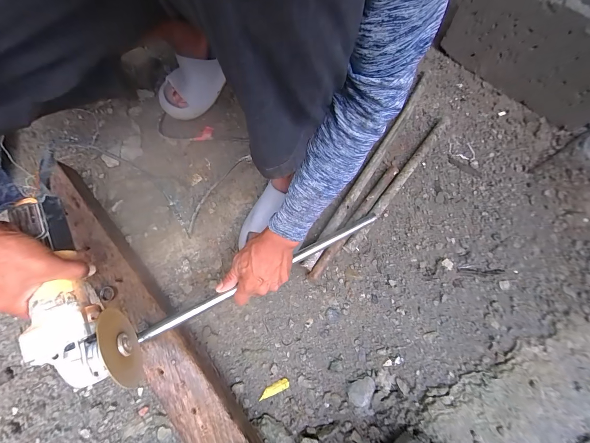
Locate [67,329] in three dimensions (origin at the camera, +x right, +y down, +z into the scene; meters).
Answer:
(-0.269, 0.128, 0.308)

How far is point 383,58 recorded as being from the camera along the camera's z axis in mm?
236

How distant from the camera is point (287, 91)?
0.651 ft

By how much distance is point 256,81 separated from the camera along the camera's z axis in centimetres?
17.2

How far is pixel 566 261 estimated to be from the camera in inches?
20.15

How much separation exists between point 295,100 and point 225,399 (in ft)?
1.414

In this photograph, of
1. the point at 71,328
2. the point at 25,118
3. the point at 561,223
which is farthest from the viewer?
the point at 561,223

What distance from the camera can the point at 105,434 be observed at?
0.431 m

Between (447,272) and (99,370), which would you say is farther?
(447,272)

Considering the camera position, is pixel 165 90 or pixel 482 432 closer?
pixel 482 432

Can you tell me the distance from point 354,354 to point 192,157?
0.514 metres

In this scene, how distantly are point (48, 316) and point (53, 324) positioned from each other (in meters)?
0.012

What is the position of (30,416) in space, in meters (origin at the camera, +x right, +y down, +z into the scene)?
(-0.446, 0.328, 0.439)

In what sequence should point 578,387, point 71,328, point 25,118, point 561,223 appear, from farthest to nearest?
point 561,223
point 578,387
point 25,118
point 71,328

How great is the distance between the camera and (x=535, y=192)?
53.3 cm

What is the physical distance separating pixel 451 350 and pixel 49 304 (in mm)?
611

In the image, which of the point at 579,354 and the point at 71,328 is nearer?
the point at 71,328

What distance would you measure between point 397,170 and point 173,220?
48.0cm

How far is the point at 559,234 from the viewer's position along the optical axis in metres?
0.526

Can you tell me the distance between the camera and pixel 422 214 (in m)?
0.553

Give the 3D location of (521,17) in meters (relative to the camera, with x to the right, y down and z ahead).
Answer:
(0.437, -0.394, 0.503)

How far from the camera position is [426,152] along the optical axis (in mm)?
581

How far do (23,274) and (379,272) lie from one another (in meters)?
0.529
